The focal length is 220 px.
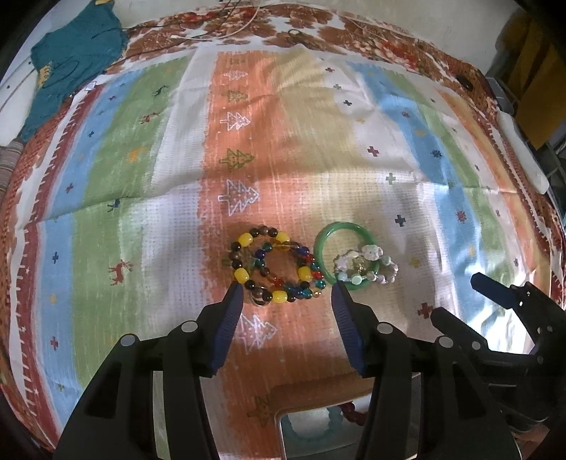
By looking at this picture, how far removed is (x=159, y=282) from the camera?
18.0 cm

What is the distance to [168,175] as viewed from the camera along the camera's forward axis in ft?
0.738

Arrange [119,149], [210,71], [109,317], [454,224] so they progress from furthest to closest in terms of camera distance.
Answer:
[210,71], [454,224], [119,149], [109,317]

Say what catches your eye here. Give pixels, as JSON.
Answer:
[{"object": "colorful bead bracelets", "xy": [274, 267]}, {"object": "pale bead bracelet", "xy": [371, 267]}, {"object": "green bangle", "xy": [324, 247]}]

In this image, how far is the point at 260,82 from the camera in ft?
1.022

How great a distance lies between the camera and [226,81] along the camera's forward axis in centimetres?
30.1

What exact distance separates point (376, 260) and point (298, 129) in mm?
200

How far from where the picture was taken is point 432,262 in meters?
0.228

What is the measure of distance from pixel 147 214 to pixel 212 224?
2.90 inches

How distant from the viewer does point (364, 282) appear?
0.216 meters

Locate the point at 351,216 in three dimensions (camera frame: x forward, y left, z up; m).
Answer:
(0.242, -0.074, 0.020)

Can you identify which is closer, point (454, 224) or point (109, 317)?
point (109, 317)

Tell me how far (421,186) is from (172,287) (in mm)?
328

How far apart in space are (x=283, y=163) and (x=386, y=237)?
150mm

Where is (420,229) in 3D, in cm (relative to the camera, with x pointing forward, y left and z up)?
(24.5, -17.4, 0.5)

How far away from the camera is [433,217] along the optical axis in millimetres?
257

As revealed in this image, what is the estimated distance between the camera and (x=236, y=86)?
29.8 centimetres

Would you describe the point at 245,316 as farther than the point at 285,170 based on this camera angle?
No
